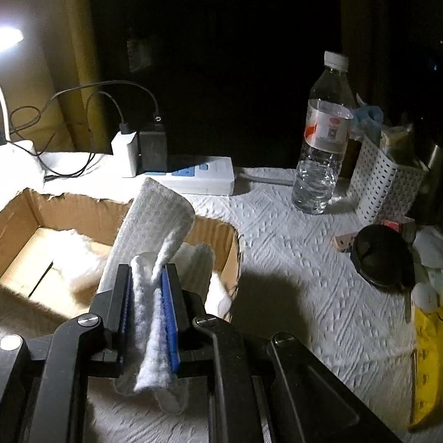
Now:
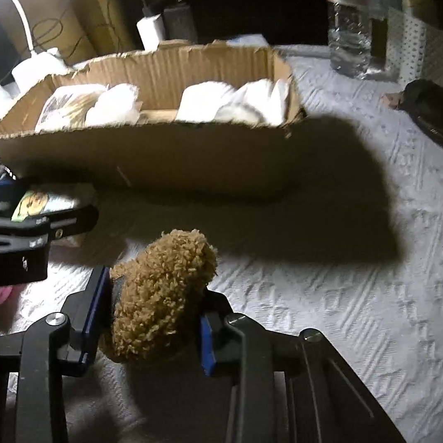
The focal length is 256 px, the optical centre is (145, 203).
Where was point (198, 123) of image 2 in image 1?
hidden
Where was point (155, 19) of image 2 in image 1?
[130, 141]
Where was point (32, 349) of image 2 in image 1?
on the gripper
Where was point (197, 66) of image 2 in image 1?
hidden
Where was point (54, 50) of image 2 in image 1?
[30, 144]
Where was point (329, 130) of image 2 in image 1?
[268, 290]
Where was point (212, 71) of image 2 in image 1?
hidden
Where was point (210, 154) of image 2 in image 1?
hidden
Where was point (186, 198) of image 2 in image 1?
hidden
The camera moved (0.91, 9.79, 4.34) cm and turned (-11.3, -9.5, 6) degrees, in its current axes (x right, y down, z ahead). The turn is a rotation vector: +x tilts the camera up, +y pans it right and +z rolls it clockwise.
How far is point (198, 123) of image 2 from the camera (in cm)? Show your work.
In image 1: hidden, so can't triangulate
Depth: about 11.9 cm
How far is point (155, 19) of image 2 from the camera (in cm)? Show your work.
In image 1: (130, 141)
Lens distortion: too large to triangulate
Depth: about 28.1 cm
